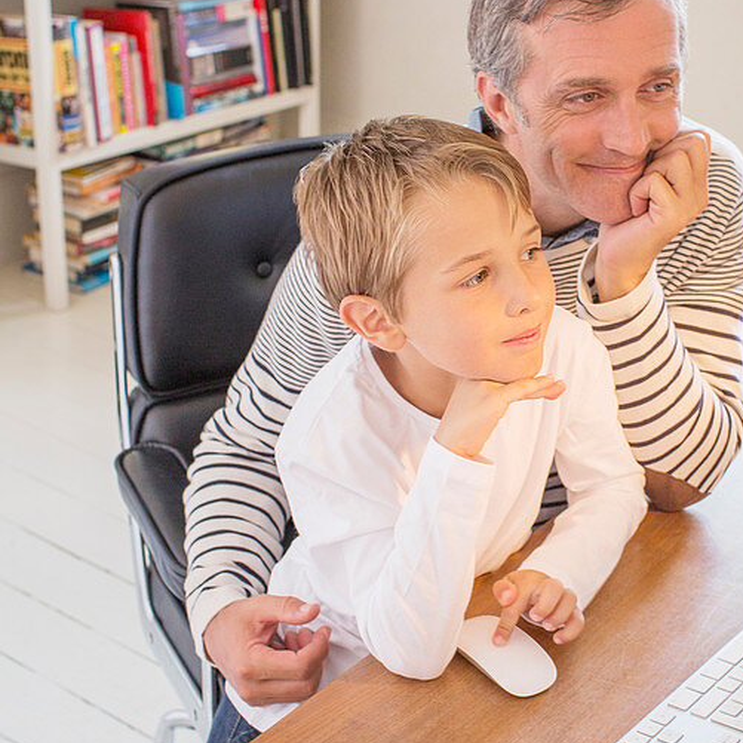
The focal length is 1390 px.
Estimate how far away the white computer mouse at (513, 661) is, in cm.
102.3
